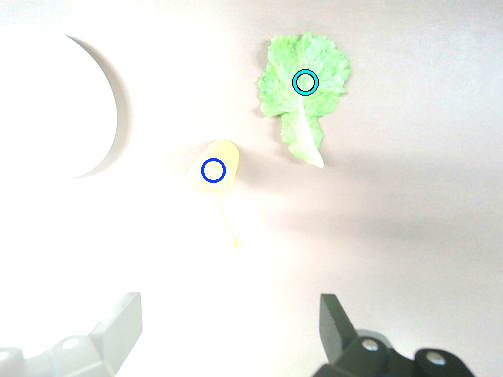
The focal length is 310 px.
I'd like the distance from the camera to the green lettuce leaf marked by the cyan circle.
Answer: Roughly 39.4 cm
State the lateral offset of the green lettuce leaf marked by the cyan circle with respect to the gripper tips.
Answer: Right 8.0 cm
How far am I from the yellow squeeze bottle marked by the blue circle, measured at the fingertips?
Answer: Roughly 16.2 cm
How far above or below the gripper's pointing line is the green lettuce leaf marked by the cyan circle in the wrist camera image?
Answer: Up 17.1 cm
